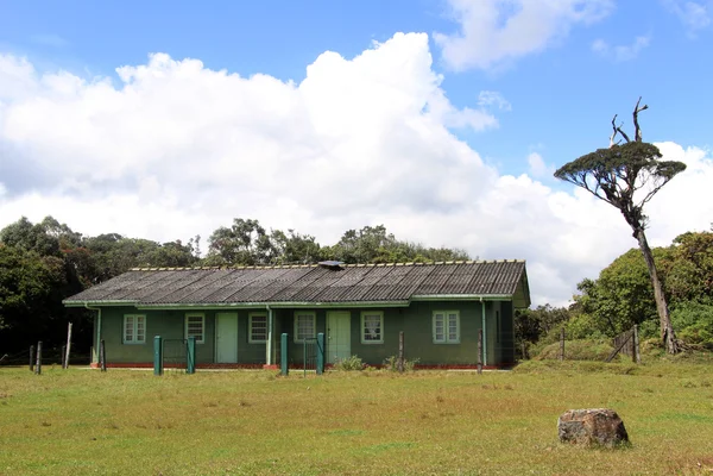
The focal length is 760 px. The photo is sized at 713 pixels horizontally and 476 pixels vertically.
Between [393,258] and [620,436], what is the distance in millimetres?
37965

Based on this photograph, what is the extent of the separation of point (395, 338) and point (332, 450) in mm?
16814

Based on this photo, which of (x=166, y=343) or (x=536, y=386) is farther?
(x=166, y=343)

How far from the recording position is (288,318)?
95.1ft

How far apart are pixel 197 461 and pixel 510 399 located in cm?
770

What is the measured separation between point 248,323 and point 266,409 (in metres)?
14.2

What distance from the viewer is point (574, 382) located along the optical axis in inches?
762

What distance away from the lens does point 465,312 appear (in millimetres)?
26875

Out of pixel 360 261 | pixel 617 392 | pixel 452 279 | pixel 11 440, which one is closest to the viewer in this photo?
pixel 11 440

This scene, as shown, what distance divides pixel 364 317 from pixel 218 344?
19.9 feet

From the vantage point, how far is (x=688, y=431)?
11750mm

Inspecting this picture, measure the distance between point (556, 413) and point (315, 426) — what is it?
449cm

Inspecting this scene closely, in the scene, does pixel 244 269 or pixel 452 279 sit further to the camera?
pixel 244 269

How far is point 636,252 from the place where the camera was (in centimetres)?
3912

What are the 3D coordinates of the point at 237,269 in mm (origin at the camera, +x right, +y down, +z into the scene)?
(-5395, 1423, 34219)

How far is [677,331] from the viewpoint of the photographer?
103 feet

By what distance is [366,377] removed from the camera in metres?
22.5

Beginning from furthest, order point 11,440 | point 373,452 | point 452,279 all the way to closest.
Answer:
point 452,279 > point 11,440 > point 373,452

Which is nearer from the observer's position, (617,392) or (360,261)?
(617,392)

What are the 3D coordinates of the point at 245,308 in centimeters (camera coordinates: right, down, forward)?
(-424, 270, 2891)

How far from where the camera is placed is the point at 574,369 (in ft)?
74.6

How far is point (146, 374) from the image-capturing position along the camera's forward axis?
26.2m

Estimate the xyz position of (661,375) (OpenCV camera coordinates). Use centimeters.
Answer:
(863, 389, 2145)
